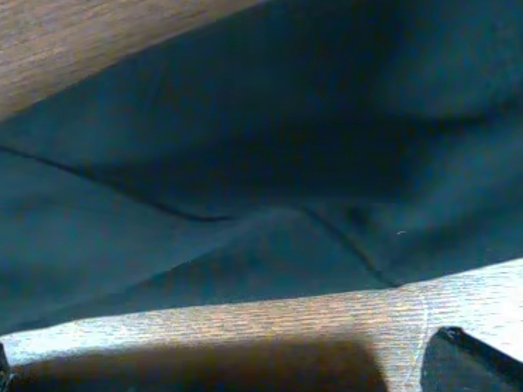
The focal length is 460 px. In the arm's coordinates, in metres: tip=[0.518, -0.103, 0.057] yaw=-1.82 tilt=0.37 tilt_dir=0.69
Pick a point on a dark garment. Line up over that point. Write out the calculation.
Dark garment: at (392, 134)
Spot straight below the gripper: (267, 250)
Gap right in the picture ≈ 0.035 m
Gap up in the picture ≈ 0.040 m
Picture right, in the arm's axes = (cos(yaw), sin(yaw)) = (cos(-1.82), sin(-1.82)) = (-0.247, -0.969)
Picture up, in the arm's axes = (-sin(yaw), cos(yaw)) = (0.969, -0.247)
Move = gap right · picture right + gap up · picture up = 0.035 · (-0.247, -0.969) + 0.040 · (0.969, -0.247) = (0.030, -0.044) m
New position = tip + move = (0.518, -0.103) + (0.030, -0.044) = (0.548, -0.147) m
Distance to move = √(0.030² + (-0.044)²) = 0.053 m
Lined up before moving (within 0.02 m)? 0.053 ≥ 0.02, so no
